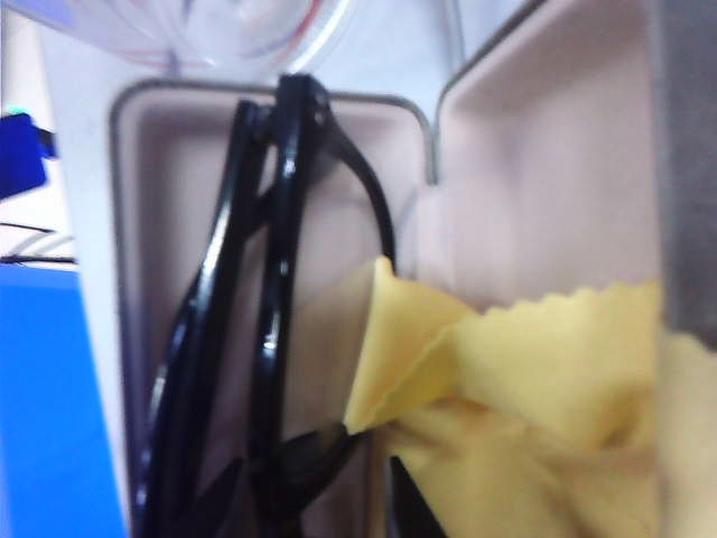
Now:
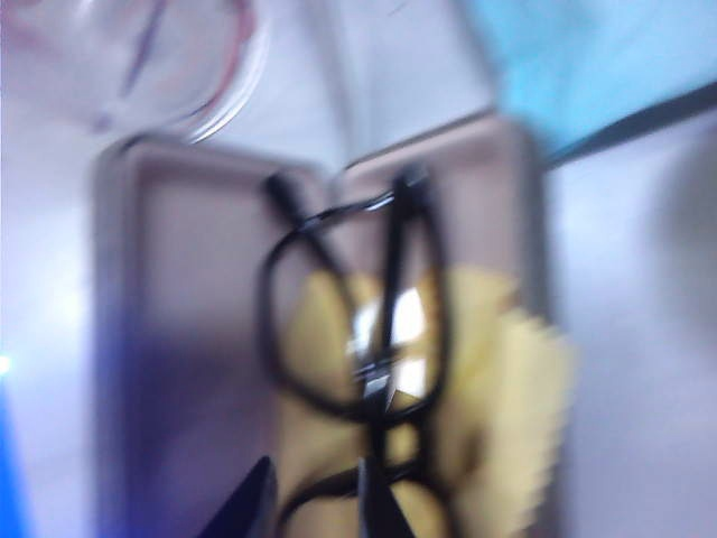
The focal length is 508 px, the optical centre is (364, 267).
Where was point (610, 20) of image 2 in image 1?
out of view
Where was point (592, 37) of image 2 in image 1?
out of view
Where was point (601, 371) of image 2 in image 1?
out of view
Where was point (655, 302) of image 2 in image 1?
out of view
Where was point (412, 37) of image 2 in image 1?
out of view
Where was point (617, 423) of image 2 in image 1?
out of view
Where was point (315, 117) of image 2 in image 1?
[431, 40]
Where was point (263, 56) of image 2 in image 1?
out of view
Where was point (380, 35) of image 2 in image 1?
out of view
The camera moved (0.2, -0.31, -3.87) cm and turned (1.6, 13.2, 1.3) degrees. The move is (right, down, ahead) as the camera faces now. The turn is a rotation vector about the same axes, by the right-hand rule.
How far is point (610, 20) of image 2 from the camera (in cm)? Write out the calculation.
Match in image 1: out of view, so can't triangulate
Estimated depth ≈ 11.7 cm
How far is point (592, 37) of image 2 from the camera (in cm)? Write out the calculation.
Match in image 1: out of view, so can't triangulate
Estimated depth ≈ 11.9 cm
